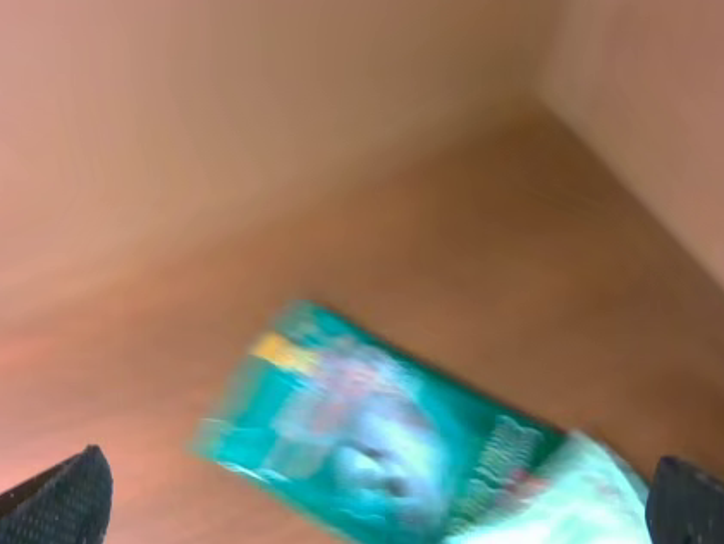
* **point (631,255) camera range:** 0.486 metres
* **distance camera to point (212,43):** 0.371 metres
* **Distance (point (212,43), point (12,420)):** 0.317 metres
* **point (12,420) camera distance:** 0.429 metres
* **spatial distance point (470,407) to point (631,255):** 0.210 metres
